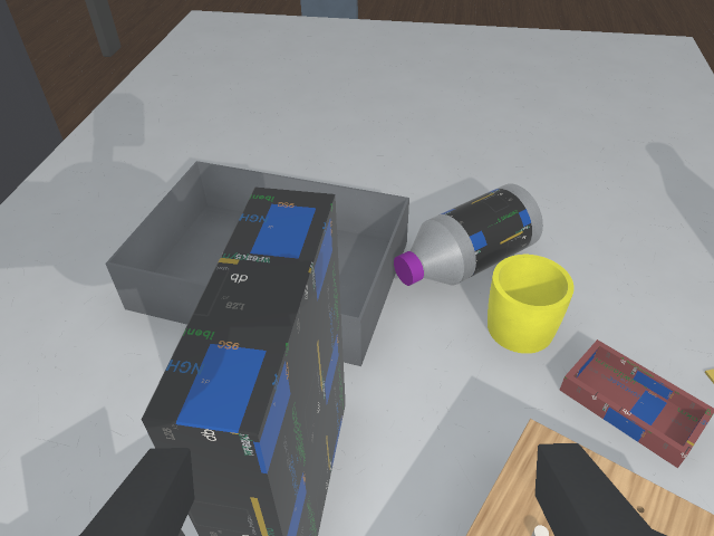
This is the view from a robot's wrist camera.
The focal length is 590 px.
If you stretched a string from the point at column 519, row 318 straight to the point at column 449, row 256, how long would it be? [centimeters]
8.9 centimeters
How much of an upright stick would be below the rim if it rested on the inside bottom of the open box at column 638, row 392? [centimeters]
1.4 centimeters
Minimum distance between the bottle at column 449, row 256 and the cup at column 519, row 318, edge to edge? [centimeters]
2.6 centimeters
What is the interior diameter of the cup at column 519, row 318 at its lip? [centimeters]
5.8 centimeters
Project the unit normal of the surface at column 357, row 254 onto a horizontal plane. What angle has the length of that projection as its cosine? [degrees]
90 deg
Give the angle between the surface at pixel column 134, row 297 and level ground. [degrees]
90 deg
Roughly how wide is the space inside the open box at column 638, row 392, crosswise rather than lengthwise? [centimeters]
4.4 centimeters
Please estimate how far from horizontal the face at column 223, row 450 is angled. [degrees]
90 deg
